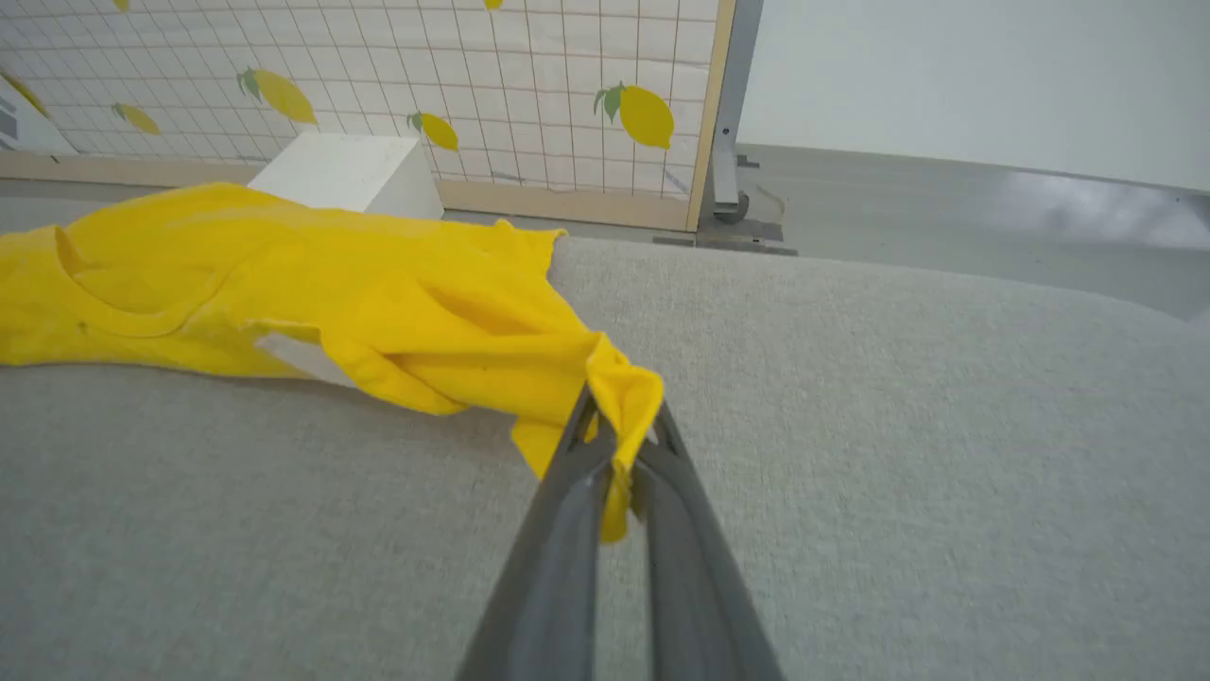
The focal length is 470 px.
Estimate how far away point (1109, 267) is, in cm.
77.3
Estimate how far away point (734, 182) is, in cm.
80.4
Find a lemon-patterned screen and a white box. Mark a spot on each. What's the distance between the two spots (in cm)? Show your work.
Lemon-patterned screen: at (473, 65), depth ≈ 66.1 cm
White box: at (345, 170), depth ≈ 72.4 cm
Offset across the image ≈ 25.1 cm
Depth offset = 72.4 − 66.1 = 6.3 cm
Total distance = √(offset across the image² + depth offset²) = √(25.1² + 6.3²) = 25.9 cm
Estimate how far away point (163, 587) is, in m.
0.155
